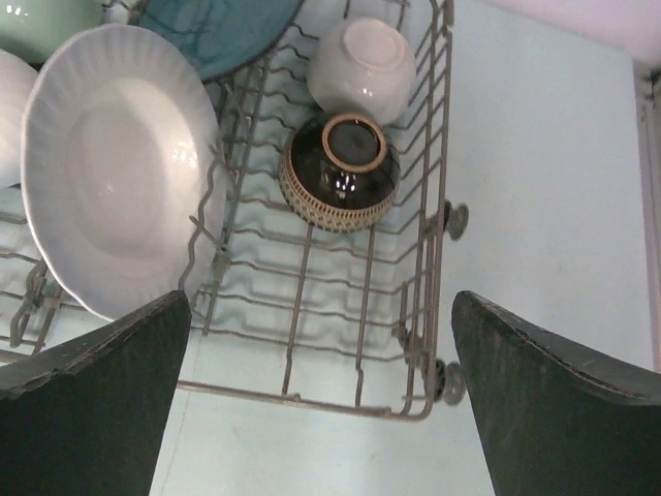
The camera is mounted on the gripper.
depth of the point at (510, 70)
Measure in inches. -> ~20.5 in
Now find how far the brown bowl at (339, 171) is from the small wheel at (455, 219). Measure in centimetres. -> ~9.8 cm
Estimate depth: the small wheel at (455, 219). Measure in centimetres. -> ~33.9 cm
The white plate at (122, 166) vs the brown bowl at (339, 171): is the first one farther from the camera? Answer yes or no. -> no
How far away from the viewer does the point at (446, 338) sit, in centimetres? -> ~40.0 cm
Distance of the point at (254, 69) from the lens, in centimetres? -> ~43.9 cm
